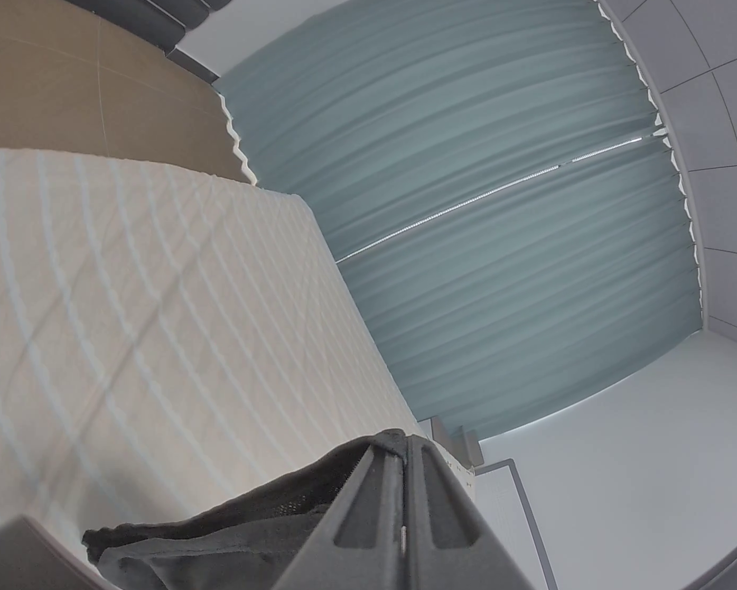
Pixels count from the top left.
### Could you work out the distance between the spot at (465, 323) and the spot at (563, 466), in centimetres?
114.6 cm

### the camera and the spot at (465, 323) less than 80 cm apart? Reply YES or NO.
NO

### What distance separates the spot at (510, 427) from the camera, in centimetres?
182.4 cm

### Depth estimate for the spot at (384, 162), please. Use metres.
1.573 m

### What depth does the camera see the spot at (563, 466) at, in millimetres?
1272 mm

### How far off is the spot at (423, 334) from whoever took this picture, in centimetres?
176.8 cm

